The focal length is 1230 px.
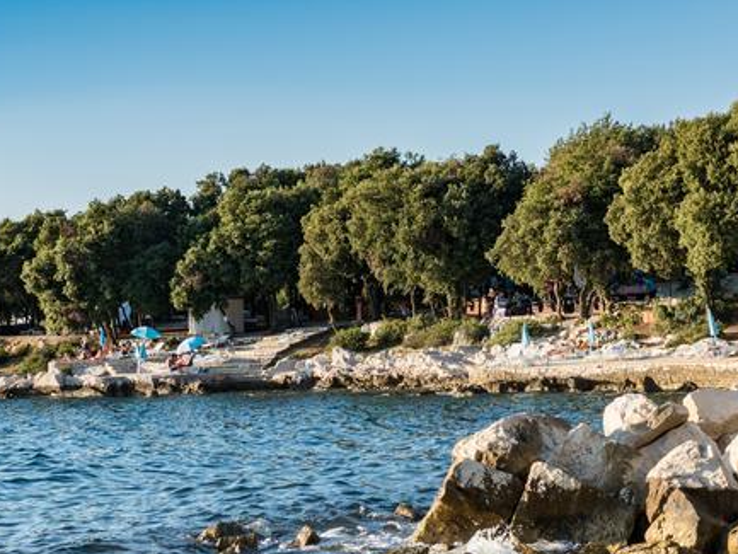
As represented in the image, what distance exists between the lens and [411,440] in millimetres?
34831

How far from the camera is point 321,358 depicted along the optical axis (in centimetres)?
7057

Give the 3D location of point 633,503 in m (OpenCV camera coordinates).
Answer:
(3.91, 3.36, 17.90)

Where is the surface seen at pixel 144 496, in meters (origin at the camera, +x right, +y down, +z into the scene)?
(-4.68, 4.59, 25.60)

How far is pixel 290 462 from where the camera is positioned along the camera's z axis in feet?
101

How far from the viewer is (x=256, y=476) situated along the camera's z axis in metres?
28.3

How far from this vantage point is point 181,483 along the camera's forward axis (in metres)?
27.6

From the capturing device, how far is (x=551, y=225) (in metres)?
69.1

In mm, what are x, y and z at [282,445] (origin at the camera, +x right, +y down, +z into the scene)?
(-2505, 4900, 35491)

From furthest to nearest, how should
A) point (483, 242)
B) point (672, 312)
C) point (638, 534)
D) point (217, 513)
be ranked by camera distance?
point (483, 242), point (672, 312), point (217, 513), point (638, 534)

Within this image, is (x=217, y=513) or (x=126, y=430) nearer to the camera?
(x=217, y=513)

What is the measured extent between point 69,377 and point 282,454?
44.0 m

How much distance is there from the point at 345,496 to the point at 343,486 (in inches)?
59.2

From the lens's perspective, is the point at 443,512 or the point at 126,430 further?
the point at 126,430

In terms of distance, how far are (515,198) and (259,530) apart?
199ft

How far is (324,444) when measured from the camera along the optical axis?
35.2 metres

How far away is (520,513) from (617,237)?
48.1m

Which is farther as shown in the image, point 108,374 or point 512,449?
point 108,374

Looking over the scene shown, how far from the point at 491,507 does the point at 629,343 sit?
4390cm

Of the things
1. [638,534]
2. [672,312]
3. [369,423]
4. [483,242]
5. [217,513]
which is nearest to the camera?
[638,534]

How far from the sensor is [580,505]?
17.9 m

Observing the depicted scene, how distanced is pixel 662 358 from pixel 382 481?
28190 mm

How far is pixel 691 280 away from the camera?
75506mm
